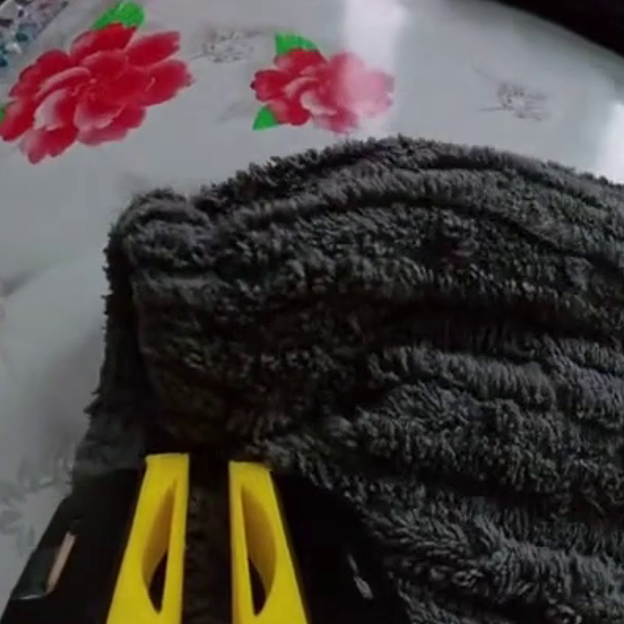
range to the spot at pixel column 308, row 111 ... 9.2 inches.
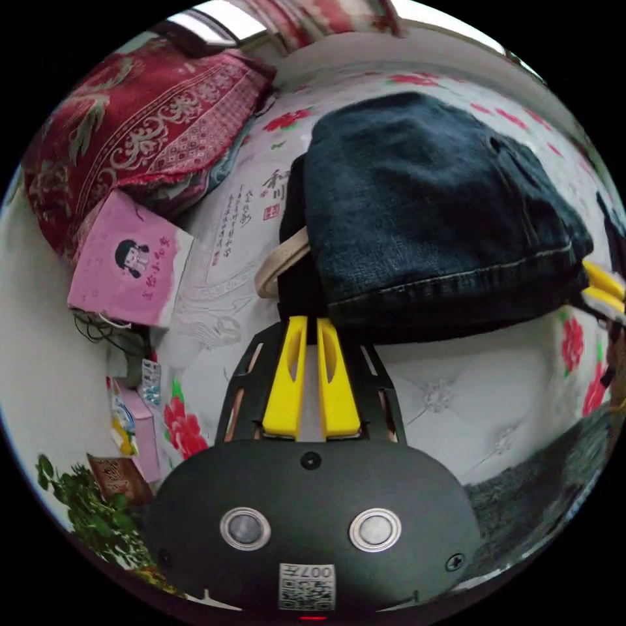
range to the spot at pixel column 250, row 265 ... 8.7 inches.
